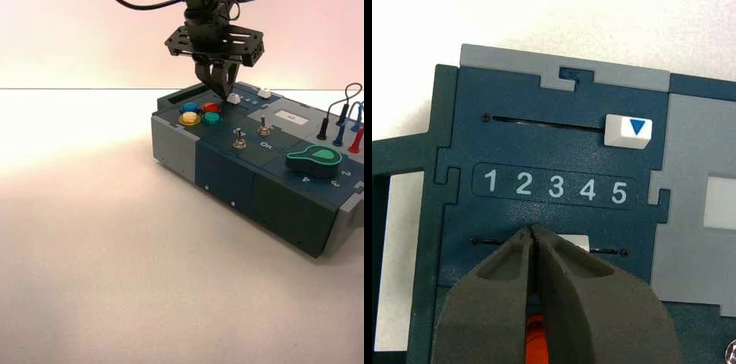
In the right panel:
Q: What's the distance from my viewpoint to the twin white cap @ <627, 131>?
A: Approximately 0.137 metres.
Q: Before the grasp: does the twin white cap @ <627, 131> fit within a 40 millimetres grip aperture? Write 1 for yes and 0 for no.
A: 1
